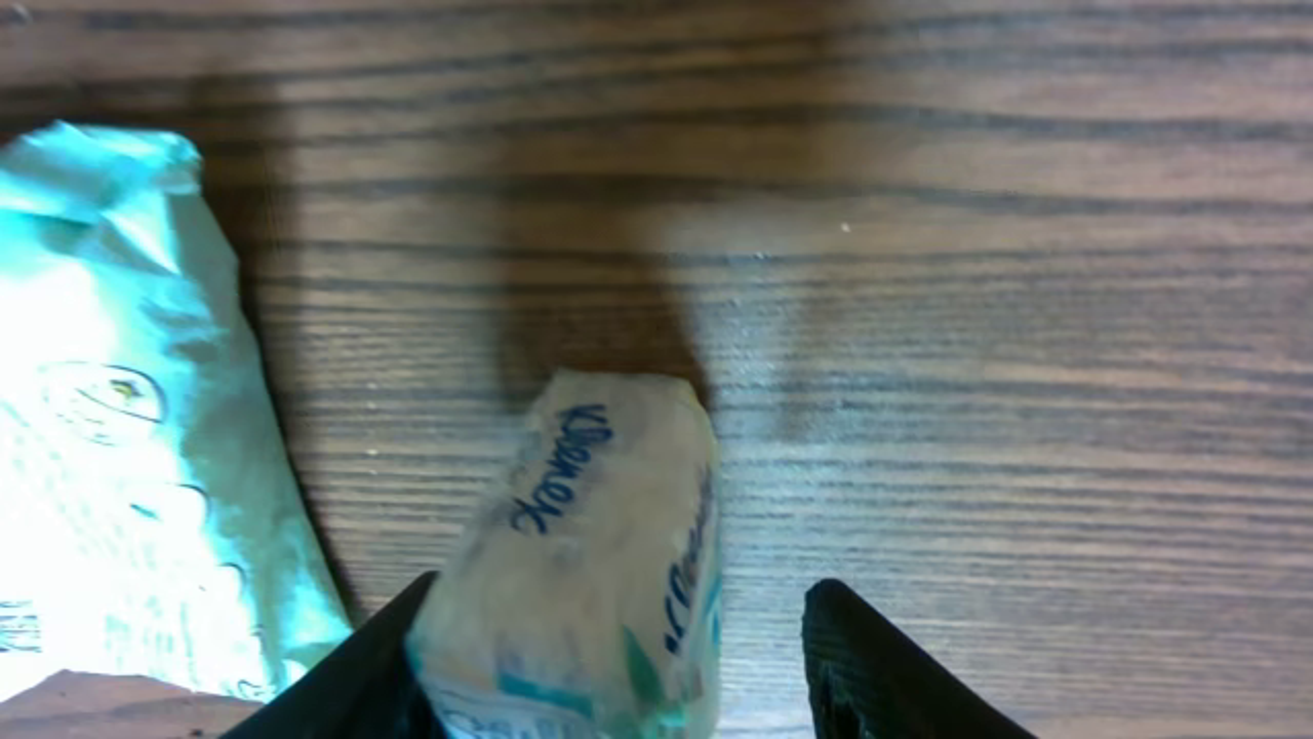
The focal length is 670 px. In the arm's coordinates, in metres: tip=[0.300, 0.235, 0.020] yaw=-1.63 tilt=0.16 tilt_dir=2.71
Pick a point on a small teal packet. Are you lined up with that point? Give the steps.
Small teal packet: pixel (161, 536)
Going straight down, the gripper lands at: (660, 482)
Gap right in the image ≈ -0.069 m
Gap up in the image ≈ 0.010 m, after correcting for the viewing angle (in raw pixels, the point is below the landing spot)
Image right, in the arm's axes = (cos(yaw), sin(yaw)) = (cos(-1.63), sin(-1.63)) = (-0.059, -0.998)
Image up, in the arm's axes = (-sin(yaw), cos(yaw)) = (0.998, -0.059)
Move = gap right × image right + gap up × image up = -0.069 × (-0.059, -0.998) + 0.010 × (0.998, -0.059) = (0.014, 0.068) m
Goal = tip + move = (0.300, 0.235) + (0.014, 0.068) = (0.314, 0.303) m
Length of the move = √(0.014² + 0.068²) = 0.069 m
Lined up (within 0.02 m)? 0.069 ≥ 0.02, so no
